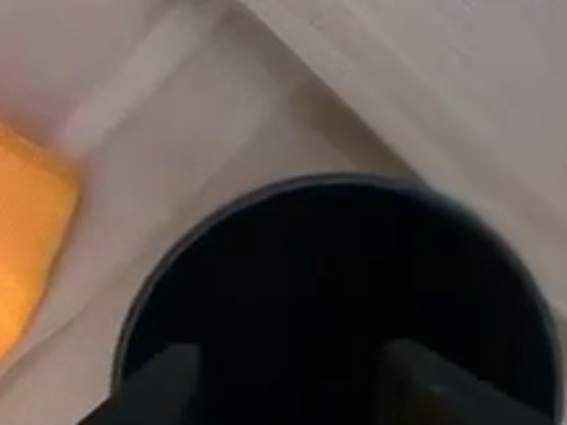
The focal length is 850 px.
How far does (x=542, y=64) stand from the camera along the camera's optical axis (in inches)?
9.16

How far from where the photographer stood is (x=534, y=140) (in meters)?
0.234

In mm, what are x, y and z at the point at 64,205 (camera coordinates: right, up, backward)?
(-64, 2, -243)

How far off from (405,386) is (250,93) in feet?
0.611

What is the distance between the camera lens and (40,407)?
268 mm

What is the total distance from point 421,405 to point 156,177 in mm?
190

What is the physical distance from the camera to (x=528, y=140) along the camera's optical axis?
0.234m

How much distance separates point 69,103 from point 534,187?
5.46 inches

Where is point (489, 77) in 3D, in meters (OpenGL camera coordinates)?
(0.053, 0.035, -0.231)

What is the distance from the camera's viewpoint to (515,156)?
233mm

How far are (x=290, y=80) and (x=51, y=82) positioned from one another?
0.075m

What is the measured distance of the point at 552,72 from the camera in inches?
9.18

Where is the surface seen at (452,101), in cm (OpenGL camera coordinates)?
(4.3, 2.9, -22.9)

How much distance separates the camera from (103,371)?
271 millimetres

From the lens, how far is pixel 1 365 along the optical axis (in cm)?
26.5

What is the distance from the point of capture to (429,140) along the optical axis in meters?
0.229
